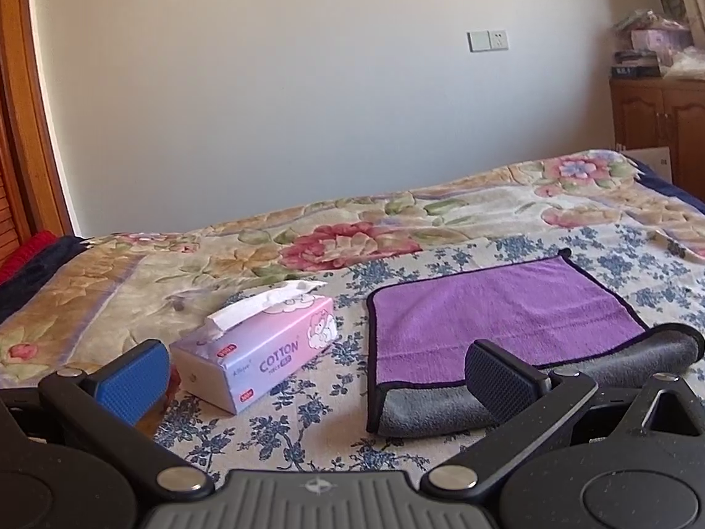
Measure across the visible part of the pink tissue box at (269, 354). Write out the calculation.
Real size ~ 15.7 cm
Edge pixels: (181, 383), (337, 332)
Apparent size = sqrt((337 - 181)**2 + (383 - 332)**2) = 164 px
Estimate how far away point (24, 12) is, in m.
1.44
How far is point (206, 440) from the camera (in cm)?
33.0
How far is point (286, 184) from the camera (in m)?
1.72
